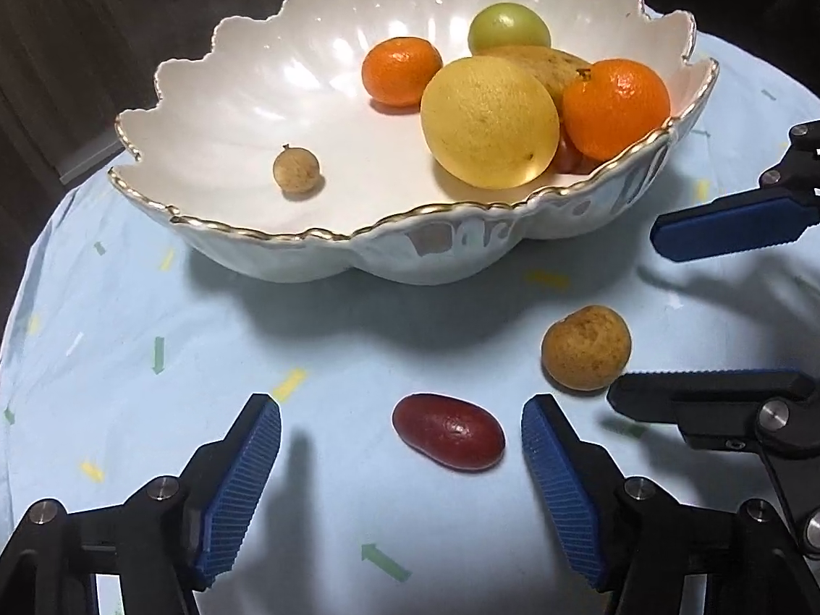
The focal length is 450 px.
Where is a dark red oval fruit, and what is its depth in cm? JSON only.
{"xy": [456, 433], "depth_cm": 11.7}
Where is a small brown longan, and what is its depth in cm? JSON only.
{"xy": [588, 344], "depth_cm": 11.9}
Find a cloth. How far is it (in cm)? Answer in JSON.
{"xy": [134, 348], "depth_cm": 16.8}
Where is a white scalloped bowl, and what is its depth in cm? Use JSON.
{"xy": [279, 79], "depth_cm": 26.2}
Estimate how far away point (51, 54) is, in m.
0.383
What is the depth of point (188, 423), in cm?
14.3
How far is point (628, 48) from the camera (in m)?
0.191
